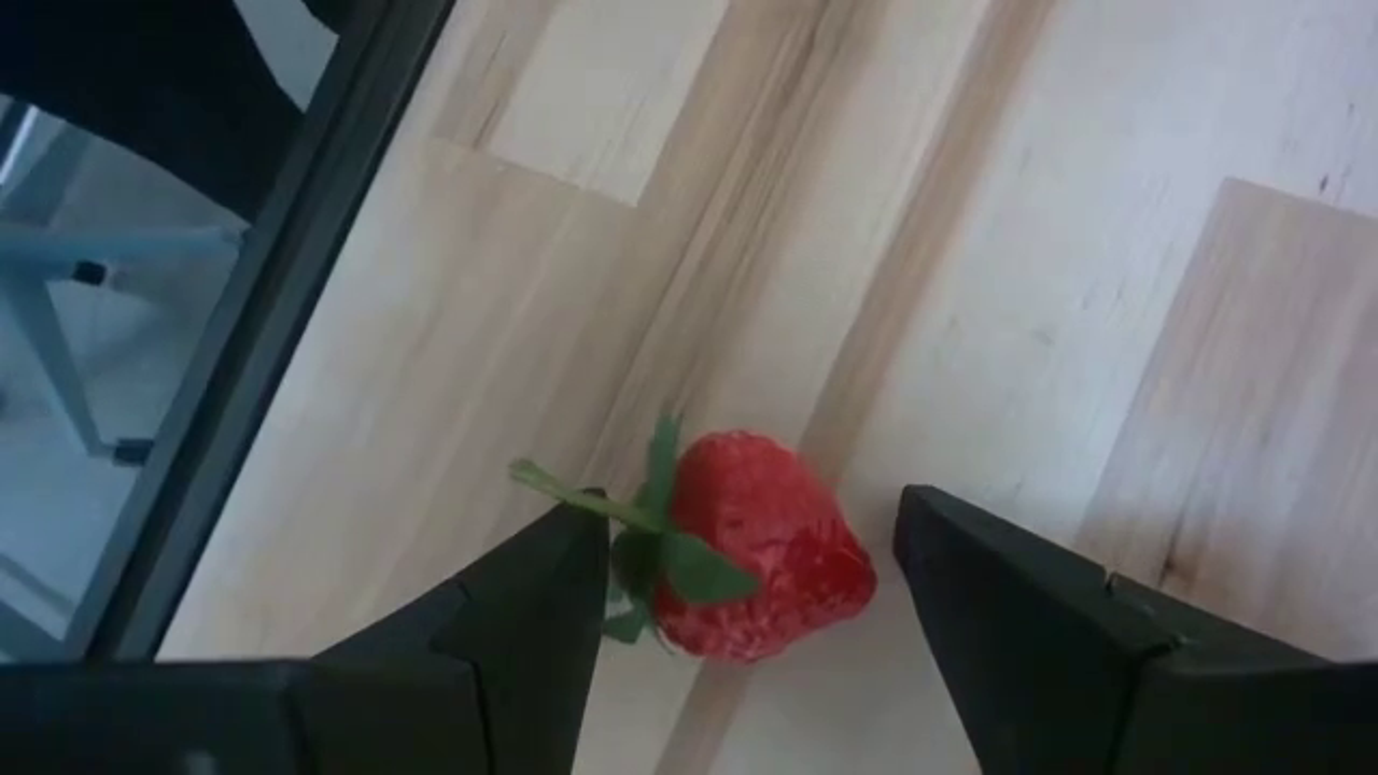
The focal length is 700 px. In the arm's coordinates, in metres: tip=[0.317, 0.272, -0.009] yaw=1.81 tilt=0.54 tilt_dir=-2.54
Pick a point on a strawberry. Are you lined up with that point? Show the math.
Strawberry: at (752, 547)
Where the gripper would land: (761, 510)
Gap right in the image ≈ 0.001 m
Gap up in the image ≈ -0.004 m
Image right, in the arm's axes = (cos(yaw), sin(yaw)) = (cos(1.81), sin(1.81)) = (-0.237, 0.972)
Image up, in the arm's axes = (-sin(yaw), cos(yaw)) = (-0.972, -0.237)
Move = gap right × image right + gap up × image up = 0.001 × (-0.237, 0.972) + (-0.004) × (-0.972, -0.237) = (0.004, 0.002) m
New position = tip + move = (0.317, 0.272) + (0.004, 0.002) = (0.321, 0.274) m
Distance to move = √(0.004² + 0.002²) = 0.004 m
Lined up (within 0.02 m)? 0.004 < 0.02, so yes
